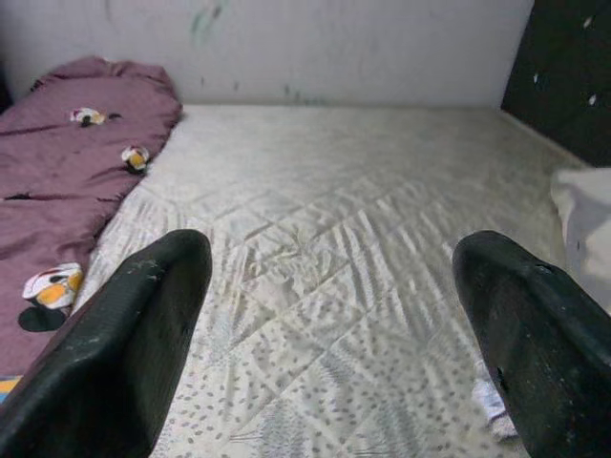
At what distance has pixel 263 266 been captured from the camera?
2.262ft

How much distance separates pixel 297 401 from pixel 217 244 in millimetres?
348

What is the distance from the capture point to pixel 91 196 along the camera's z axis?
2.639 ft

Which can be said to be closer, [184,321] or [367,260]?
[184,321]

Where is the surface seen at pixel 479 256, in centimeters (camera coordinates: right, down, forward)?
(3.9, 0.6, 8.9)

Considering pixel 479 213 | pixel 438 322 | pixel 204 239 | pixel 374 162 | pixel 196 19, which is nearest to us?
pixel 204 239

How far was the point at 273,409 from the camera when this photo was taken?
0.48 metres

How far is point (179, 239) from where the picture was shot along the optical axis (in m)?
0.09

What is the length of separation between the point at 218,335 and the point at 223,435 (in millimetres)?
146

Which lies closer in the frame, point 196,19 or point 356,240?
point 356,240

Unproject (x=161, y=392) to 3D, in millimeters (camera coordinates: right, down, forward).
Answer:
(-28, 31, 74)

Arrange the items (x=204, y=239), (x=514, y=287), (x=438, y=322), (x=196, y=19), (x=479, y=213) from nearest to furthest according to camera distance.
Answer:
(x=514, y=287) < (x=204, y=239) < (x=438, y=322) < (x=479, y=213) < (x=196, y=19)

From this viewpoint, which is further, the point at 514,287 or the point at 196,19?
the point at 196,19

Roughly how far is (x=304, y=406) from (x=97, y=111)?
1055 mm

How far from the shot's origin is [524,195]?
94.9 cm

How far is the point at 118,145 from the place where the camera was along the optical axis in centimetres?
97.8

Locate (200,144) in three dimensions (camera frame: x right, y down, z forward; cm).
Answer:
(-30.1, -24.4, 109.0)

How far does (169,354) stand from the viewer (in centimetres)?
7.6

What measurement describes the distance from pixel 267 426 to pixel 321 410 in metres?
0.07

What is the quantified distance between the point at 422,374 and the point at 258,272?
0.31 meters

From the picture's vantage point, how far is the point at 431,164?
1.06 m

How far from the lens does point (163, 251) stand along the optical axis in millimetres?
82

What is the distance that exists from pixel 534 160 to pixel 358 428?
982mm
